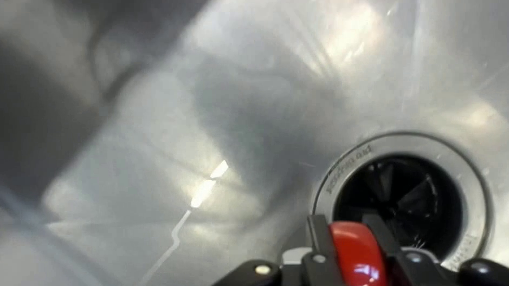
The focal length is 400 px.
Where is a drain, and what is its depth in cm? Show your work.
Location: (404, 179)
Edge pixels: (338, 161), (487, 222)
Span in the image = √((487 - 338)² + (222 - 161)²) = 161 px
Actual span ≈ 11.0 cm
Distance from the camera = focal length · actual span / span in the image = 400 · 11.0 / 161 = 27.3 cm
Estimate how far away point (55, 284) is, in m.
0.282
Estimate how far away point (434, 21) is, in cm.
24.1
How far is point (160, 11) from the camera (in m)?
0.242
